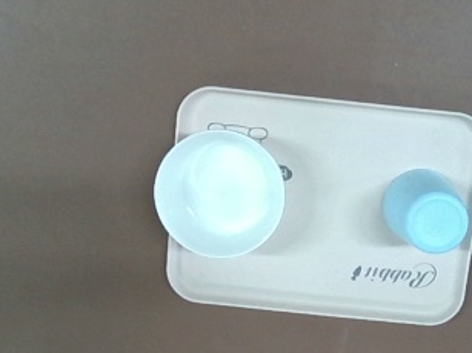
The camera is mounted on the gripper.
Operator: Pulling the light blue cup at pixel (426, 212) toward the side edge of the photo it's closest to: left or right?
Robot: right
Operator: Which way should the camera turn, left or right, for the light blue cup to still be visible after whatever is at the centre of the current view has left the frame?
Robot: right
